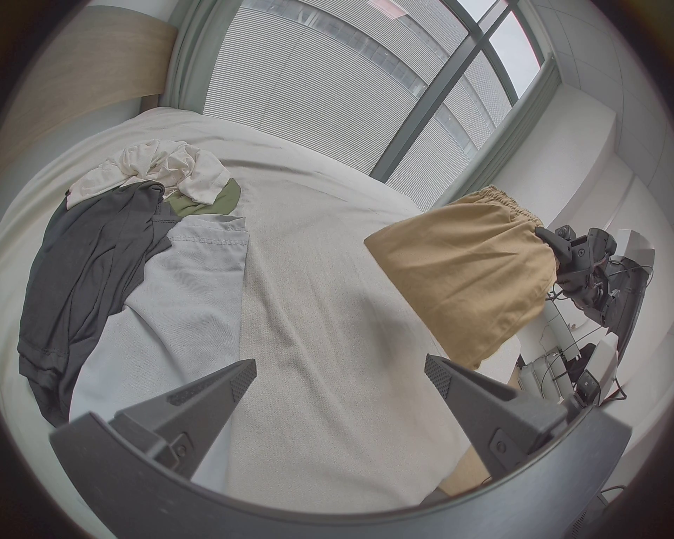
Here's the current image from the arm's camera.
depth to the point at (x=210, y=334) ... 163 mm
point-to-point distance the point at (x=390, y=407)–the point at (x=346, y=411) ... 75 mm
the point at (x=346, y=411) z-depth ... 188 mm
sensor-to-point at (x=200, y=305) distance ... 173 mm
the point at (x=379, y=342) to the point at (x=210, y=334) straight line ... 247 mm
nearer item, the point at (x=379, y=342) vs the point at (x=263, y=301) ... the point at (x=263, y=301)
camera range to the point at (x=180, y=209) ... 233 mm
